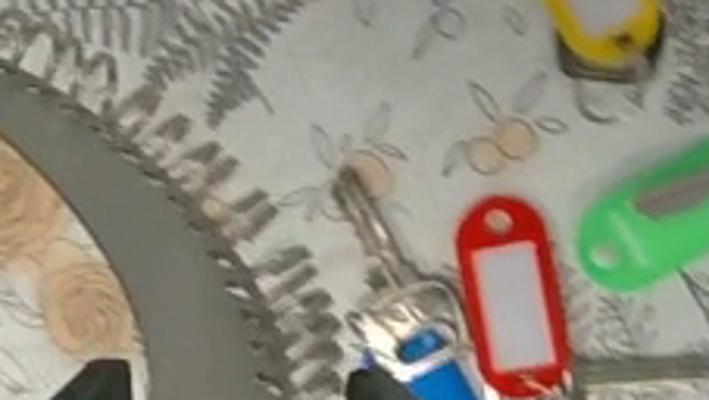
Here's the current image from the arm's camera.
Were the red-tagged key @ column 504, row 251 exchanged with an item placed at the very middle of the picture, in which direction, right or left, would the item be carried? right
If someone viewed this photo upside down, would the blue-tagged key @ column 407, row 329 look lower than the red-tagged key @ column 504, row 251 to them? no
